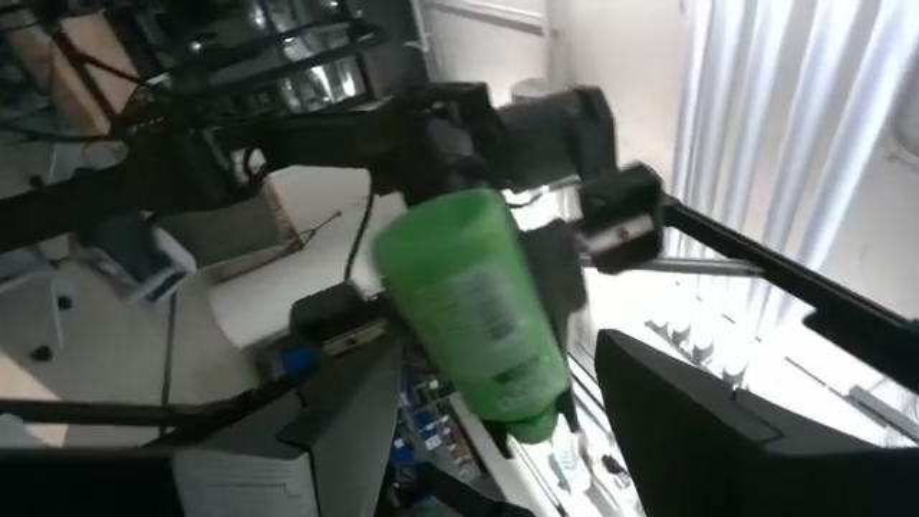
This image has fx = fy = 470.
gripper opening for the green Pert bottle: 3.7 centimeters
the green Pert bottle range from camera: 11.3 centimeters
